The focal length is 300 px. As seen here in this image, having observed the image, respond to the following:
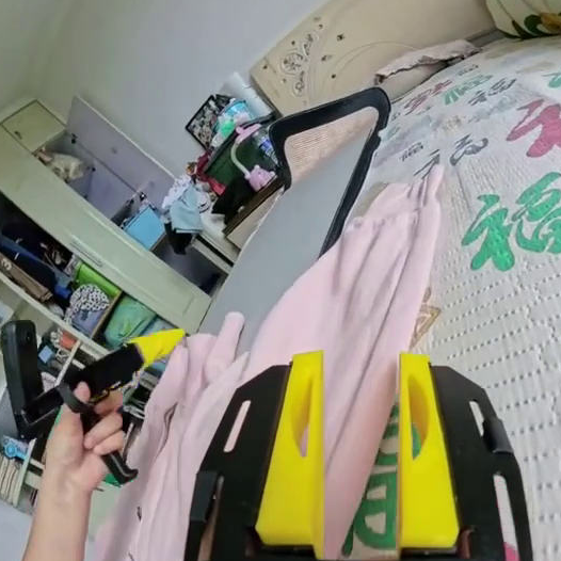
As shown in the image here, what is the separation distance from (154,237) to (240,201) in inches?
46.18

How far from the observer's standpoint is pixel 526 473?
0.282ft

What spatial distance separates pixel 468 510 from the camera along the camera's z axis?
0.140 feet

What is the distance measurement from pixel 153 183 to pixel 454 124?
258.6cm

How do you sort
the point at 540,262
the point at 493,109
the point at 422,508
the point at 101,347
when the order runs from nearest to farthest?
1. the point at 422,508
2. the point at 540,262
3. the point at 493,109
4. the point at 101,347

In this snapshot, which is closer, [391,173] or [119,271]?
[391,173]

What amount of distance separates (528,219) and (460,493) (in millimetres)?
239

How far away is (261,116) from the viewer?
1751 mm

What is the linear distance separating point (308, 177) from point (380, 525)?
1087 millimetres

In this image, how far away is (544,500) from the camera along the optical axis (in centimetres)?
7.1

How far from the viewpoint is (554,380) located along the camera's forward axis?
0.345 ft

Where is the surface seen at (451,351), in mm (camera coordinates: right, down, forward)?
(114, 44, 174)

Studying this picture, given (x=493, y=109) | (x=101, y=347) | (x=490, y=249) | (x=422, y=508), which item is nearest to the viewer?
(x=422, y=508)

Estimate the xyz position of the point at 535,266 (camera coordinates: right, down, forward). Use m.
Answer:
(0.172, -0.021, 0.159)

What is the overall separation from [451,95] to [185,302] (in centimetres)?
238.6

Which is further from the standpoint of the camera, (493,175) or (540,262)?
(493,175)

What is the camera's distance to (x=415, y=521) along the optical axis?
0.045m

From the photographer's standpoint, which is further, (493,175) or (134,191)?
(134,191)

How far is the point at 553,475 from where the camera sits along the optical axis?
0.249 ft

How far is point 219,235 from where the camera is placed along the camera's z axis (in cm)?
204.0

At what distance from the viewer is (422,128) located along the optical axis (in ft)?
1.965

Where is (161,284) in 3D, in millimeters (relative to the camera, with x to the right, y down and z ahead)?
(-990, -4, 2489)

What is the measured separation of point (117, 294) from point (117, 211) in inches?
34.68
